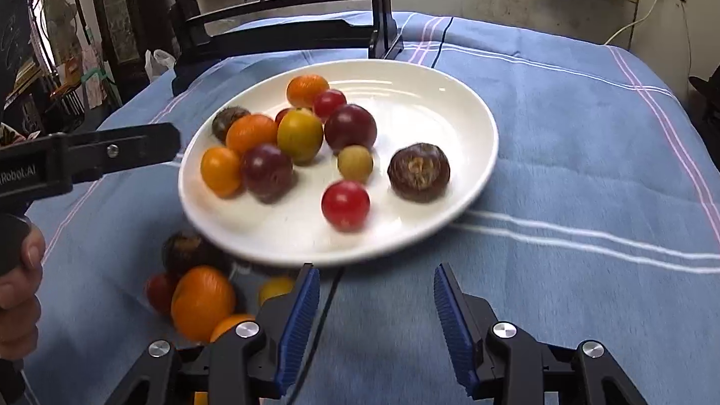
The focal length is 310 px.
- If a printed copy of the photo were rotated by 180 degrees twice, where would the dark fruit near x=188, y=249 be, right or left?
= left
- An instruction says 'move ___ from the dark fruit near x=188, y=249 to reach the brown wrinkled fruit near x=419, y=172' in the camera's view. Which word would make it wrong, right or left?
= left
